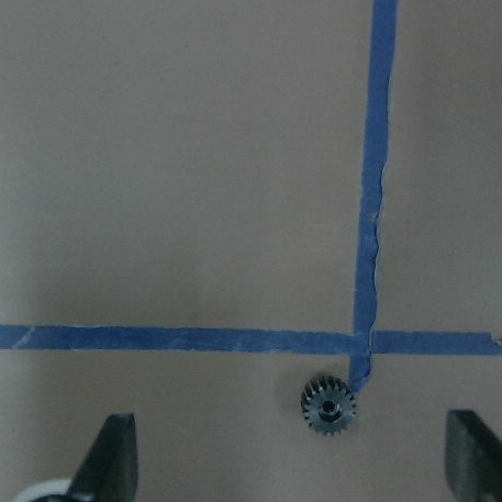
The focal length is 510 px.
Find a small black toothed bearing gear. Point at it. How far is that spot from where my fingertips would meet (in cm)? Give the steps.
Where the fingertips would meet: pixel (287, 423), depth: about 16.0 cm
Small black toothed bearing gear: pixel (328, 408), depth: about 21.1 cm
Ahead = object depth - fingertip depth = 21.1 - 16.0 = 5.1 cm
Right of the fingertips: about 2.1 cm
Down from the fingertips: about 1.2 cm
Distance = sqrt(ahead^2 + right^2 + down^2) = sqrt(5.1^2 + 2.1^2 + 1.2^2) = 5.6 cm
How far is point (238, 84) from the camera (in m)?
0.20
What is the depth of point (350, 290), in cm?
21.2
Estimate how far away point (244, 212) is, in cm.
20.8
